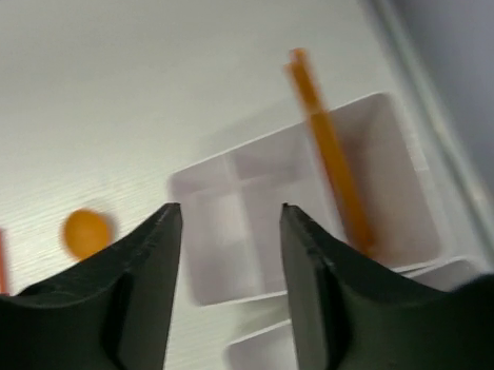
the metal rail at <422, 83> along-axis offset from fingertips - 22 centimeters
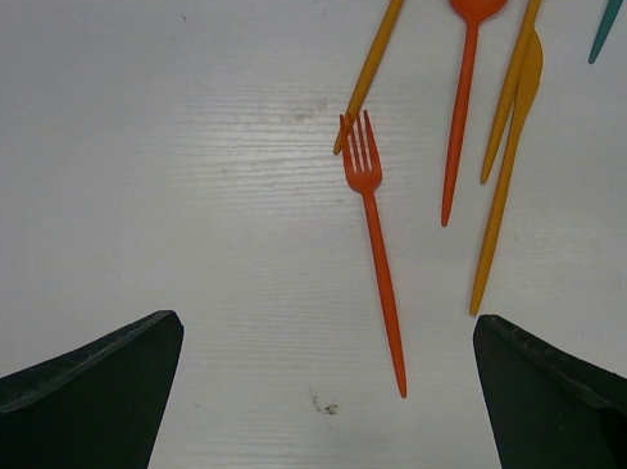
the orange fork at <376, 246> along-axis offset from fingertips - 12 centimeters
